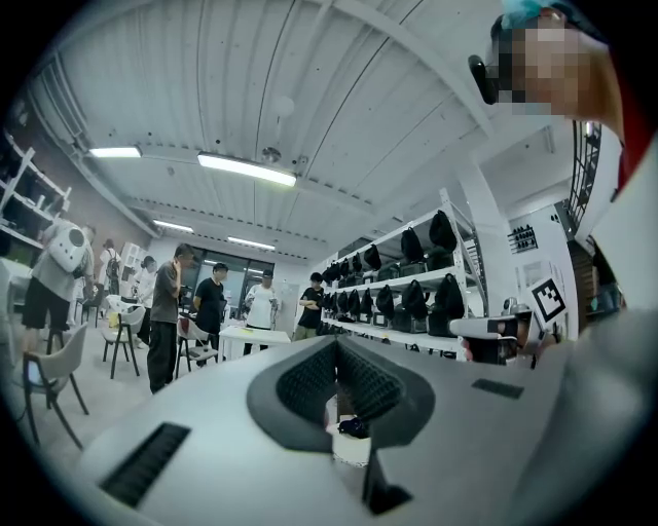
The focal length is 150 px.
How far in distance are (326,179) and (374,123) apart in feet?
3.251

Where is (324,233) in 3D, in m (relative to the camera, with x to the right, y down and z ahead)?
(-0.198, -0.659, 3.684)

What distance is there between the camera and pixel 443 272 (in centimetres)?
81.8

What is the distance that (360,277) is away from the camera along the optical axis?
2000 millimetres

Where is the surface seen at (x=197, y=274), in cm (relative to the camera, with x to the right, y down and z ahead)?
(-446.9, 45.8, 420.0)

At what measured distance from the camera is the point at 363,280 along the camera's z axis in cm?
195.6

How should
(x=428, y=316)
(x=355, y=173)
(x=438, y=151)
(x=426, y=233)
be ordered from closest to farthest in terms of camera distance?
(x=428, y=316) → (x=426, y=233) → (x=438, y=151) → (x=355, y=173)

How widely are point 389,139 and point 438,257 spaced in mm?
1357

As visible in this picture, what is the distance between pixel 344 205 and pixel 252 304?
204.4 cm

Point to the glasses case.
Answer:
[355, 425]

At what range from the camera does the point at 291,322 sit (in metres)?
4.726

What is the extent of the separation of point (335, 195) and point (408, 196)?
1.035 m

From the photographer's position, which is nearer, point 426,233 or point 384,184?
point 426,233

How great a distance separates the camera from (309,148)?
1580 millimetres

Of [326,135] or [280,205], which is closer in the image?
[326,135]

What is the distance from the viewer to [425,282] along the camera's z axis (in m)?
0.967

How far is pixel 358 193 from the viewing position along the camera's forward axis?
2.284 m

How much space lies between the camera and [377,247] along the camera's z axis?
157.6cm
